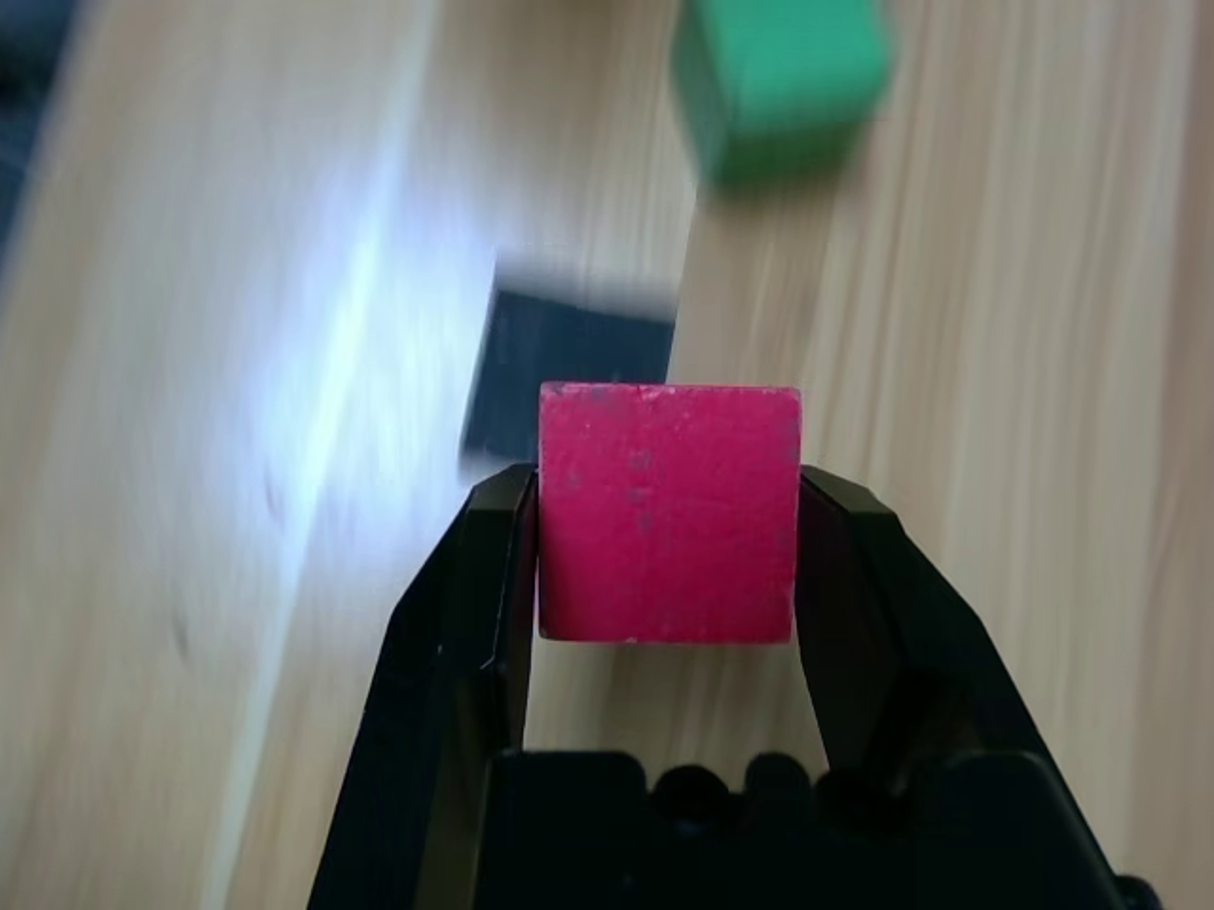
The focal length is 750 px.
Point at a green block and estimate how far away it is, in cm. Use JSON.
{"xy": [782, 80], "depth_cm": 17.3}
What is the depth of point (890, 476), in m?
0.19
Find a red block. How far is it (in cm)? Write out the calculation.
Pixel: (668, 482)
Edge pixels: (541, 511), (795, 517)
Apparent size = sqrt((795 - 541)^2 + (517 - 511)^2) = 254 px
True size: about 4.0 cm
Distance = focal length * true size / apparent size = 750 * 4.0 / 254 = 11.8 cm
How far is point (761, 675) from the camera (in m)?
0.18
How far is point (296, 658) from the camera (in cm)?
17.7
